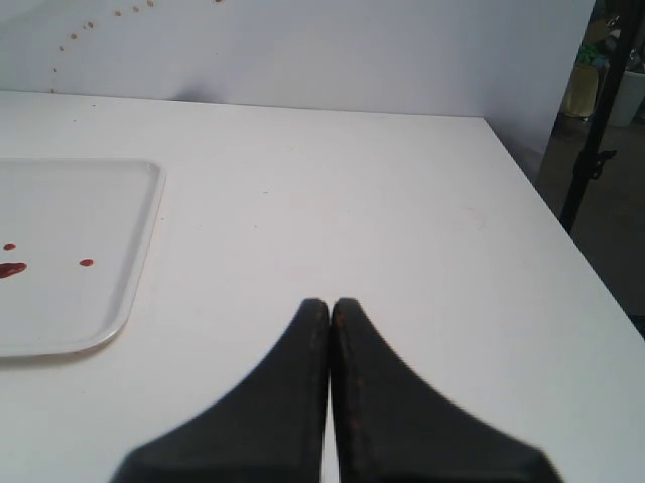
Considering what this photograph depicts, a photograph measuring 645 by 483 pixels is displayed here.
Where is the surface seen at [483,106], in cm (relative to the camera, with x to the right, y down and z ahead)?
(22.6, -16.1, 69.8)

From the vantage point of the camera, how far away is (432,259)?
44.2 centimetres

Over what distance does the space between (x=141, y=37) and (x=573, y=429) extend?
62.6 cm

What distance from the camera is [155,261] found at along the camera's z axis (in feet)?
1.35

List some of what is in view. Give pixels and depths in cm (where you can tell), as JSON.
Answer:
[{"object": "red sauce drops", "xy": [12, 268]}, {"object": "dark stand", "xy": [595, 121], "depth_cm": 74.4}]

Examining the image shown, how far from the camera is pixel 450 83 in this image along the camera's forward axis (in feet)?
2.23

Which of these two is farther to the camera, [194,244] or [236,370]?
[194,244]

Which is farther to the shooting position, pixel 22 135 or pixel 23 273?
pixel 22 135

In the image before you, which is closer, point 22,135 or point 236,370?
point 236,370

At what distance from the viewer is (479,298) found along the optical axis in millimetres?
405

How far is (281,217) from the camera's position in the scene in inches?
18.82

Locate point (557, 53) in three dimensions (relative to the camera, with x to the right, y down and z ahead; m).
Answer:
(0.295, -0.210, 0.627)

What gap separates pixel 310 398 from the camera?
0.07m

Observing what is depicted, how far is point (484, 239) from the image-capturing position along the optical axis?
47.3 cm

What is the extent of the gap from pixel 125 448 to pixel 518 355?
0.868ft

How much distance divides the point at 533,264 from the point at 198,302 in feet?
0.96

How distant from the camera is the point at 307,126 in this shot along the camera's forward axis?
0.66 meters

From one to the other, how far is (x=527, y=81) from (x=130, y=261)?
1.767 ft
